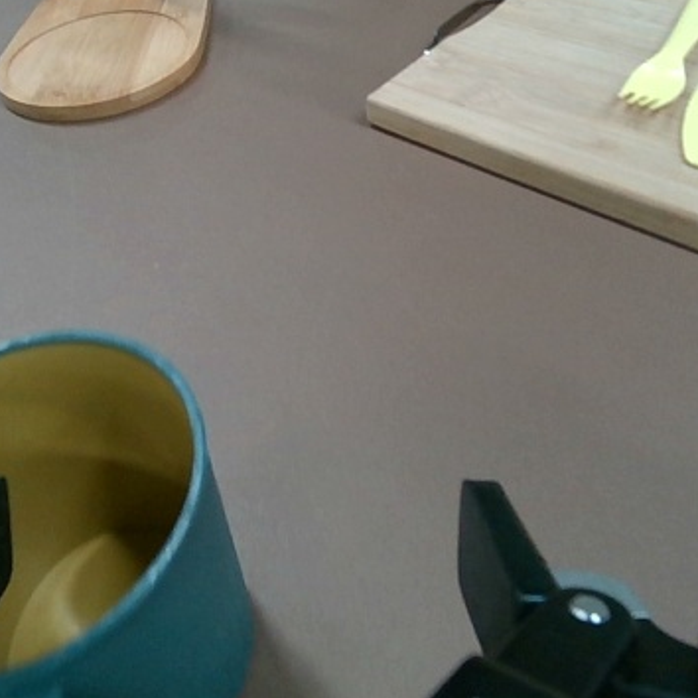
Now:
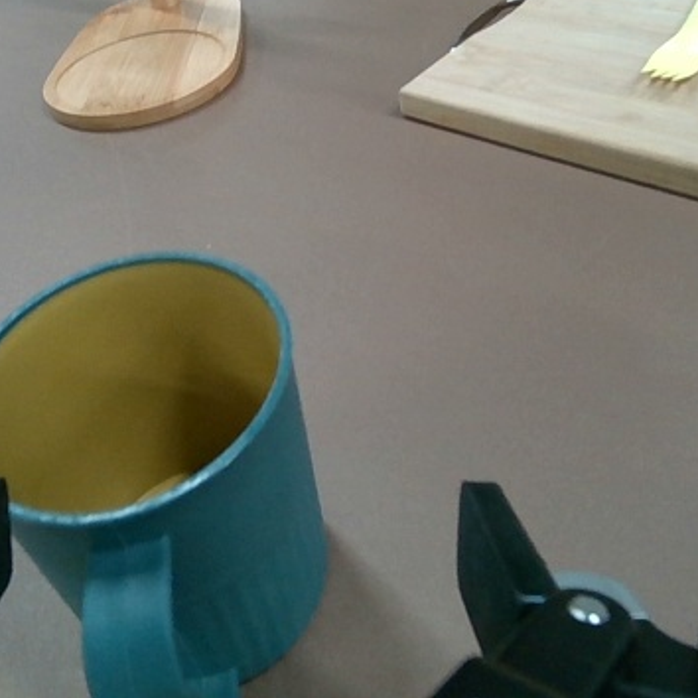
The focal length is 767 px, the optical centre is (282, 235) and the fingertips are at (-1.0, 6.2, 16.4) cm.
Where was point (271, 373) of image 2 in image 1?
[188, 465]
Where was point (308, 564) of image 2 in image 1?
[228, 660]
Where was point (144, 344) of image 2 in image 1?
[63, 414]
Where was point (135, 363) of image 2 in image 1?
[53, 433]
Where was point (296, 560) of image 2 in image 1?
[218, 657]
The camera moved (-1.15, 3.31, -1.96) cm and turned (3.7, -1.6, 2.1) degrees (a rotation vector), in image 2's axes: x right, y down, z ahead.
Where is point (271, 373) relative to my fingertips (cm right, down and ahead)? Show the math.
In image 1: (188, 465)
Lens distortion: small
With the camera's turn undone = (188, 465) rotated by (-3.7, 1.6, -2.1) degrees = (217, 522)
Disparity in y = 522 - 373 = 149 px
Pixels from centre = 522 - 235 = 287 px
Depth = (focal length × move down - pixels from centre × move ahead) / disparity = (767 × 3.31 - 287 × (-1.96)) / 149 = (2538.77 - (-562.52)) / 149 = 3101.29 / 149 = 20.8 cm
Right of the camera = (x - centre x) × depth / focal length = (271 - 282) × 20.8 / 767 = -0.3 cm
Down from the camera = (y - centre y) × depth / focal length = (373 - 235) × 20.8 / 767 = 3.7 cm
Offset = (right, down, depth) - fingertips = (-0.3, 3.7, 20.8) - (-1.0, 6.2, 16.4) = (0.7, -2.5, 4.4) cm
Between the fingers? no
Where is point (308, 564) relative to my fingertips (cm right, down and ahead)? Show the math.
In image 1: (228, 660)
Lens distortion: small
With the camera's turn undone = (228, 660) rotated by (-3.7, 1.6, -2.1) degrees = (265, 728)
Disparity in y = 728 - 564 = 164 px
Pixels from centre = 728 - 235 = 493 px
Depth = (focal length × move down - pixels from centre × move ahead) / disparity = (767 × 3.31 - 493 × (-1.96)) / 164 = (2538.77 - (-966.28)) / 164 = 3505.05 / 164 = 21.4 cm
Right of the camera = (x - centre x) × depth / focal length = (308 - 282) × 21.4 / 767 = 0.7 cm
Down from the camera = (y - centre y) × depth / focal length = (564 - 235) × 21.4 / 767 = 9.2 cm
Offset = (right, down, depth) - fingertips = (0.7, 9.2, 21.4) - (-1.0, 6.2, 16.4) = (1.7, 3.0, 5.0) cm
Between the fingers? no
